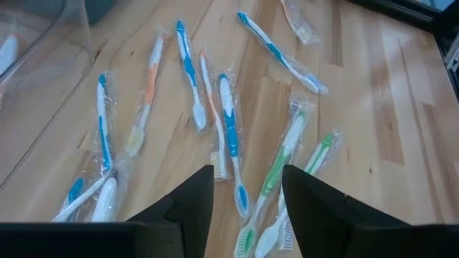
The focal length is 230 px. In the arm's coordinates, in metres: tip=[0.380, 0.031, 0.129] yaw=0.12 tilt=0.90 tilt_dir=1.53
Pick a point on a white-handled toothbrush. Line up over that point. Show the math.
White-handled toothbrush: pixel (308, 79)
Going straight down, the gripper lands at: (213, 222)
Gap right in the picture ≈ 0.137 m
Gap up in the picture ≈ 0.210 m
Picture right, in the arm's axes = (cos(yaw), sin(yaw)) = (cos(0.12), sin(0.12)) = (0.993, 0.120)
Picture up, in the arm's axes = (-sin(yaw), cos(yaw)) = (-0.120, 0.993)
Move = gap right × picture right + gap up × picture up = 0.137 × (0.993, 0.120) + 0.210 × (-0.120, 0.993) = (0.111, 0.225) m
New position = tip + move = (0.380, 0.031) + (0.111, 0.225) = (0.491, 0.256) m
Length of the move = √(0.111² + 0.225²) = 0.251 m
Lined up before the move (within 0.02 m)? 0.251 ≥ 0.02, so no
